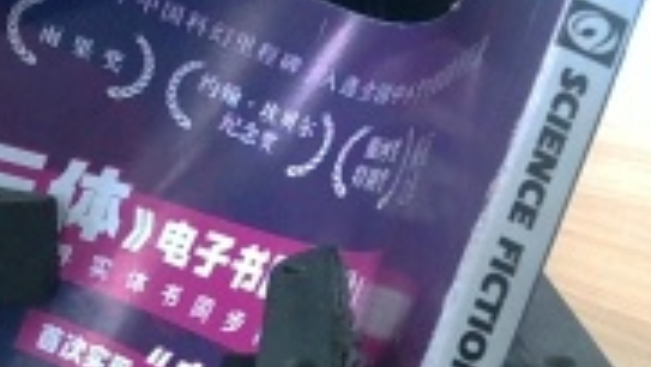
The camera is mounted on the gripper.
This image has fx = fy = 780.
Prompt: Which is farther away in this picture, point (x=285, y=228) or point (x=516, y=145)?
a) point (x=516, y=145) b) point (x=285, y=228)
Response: b) point (x=285, y=228)

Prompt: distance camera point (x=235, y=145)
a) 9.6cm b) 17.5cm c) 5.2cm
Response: b) 17.5cm

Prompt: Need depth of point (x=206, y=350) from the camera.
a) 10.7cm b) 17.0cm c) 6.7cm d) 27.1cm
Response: b) 17.0cm

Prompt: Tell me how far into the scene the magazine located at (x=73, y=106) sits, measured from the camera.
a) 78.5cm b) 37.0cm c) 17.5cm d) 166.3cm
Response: c) 17.5cm

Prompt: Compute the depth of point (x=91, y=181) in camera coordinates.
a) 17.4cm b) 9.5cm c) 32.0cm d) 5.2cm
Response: a) 17.4cm

